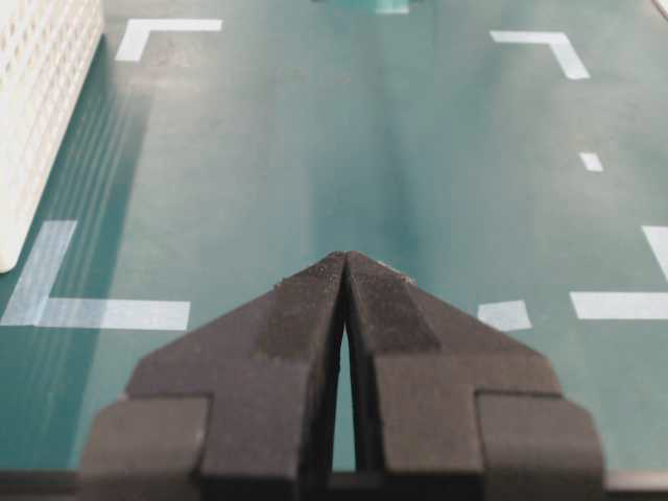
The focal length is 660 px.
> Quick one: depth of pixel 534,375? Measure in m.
Approximately 0.079 metres
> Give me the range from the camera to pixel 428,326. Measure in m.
Approximately 0.097 metres
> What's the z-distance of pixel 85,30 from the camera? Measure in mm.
Approximately 485 millimetres
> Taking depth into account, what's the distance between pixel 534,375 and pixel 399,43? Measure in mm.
Approximately 517 millimetres
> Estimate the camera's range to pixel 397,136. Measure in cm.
Approximately 46.3 centimetres
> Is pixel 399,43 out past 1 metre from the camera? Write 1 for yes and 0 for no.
0
